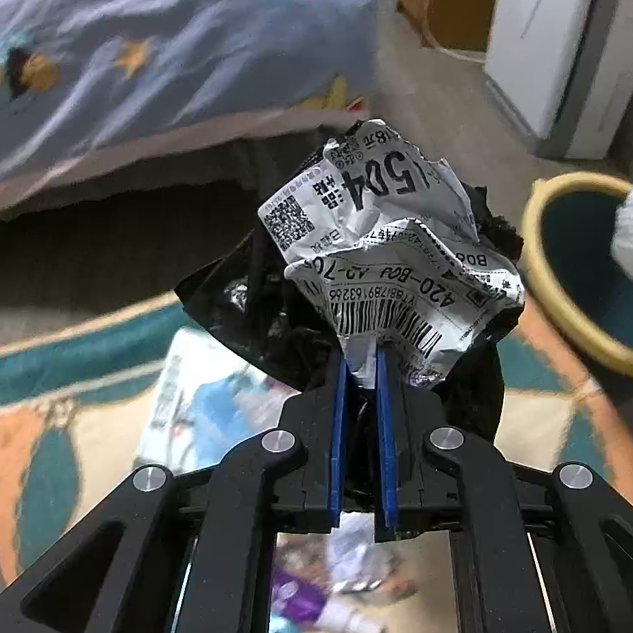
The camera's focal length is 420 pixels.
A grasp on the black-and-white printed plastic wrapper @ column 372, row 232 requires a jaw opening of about 55 mm.
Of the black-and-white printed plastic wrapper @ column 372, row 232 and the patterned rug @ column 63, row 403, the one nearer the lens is the black-and-white printed plastic wrapper.
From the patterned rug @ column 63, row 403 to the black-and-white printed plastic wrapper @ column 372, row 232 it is 318 mm.
